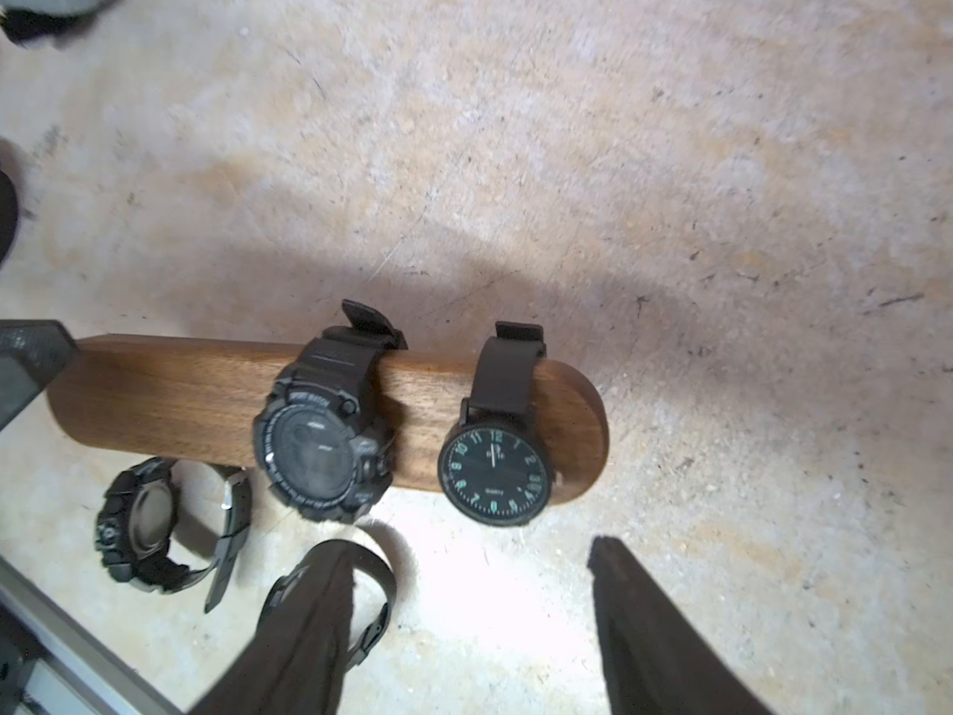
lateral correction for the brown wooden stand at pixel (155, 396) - Left
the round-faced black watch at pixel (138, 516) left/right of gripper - Left
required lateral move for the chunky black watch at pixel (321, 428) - Left
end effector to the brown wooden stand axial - 9.6 cm
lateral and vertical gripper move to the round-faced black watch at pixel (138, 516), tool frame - Left: 18.4 cm and down: 10.7 cm
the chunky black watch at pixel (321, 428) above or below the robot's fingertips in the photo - Above
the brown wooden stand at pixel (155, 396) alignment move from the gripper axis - Left: 13.8 cm and down: 2.3 cm
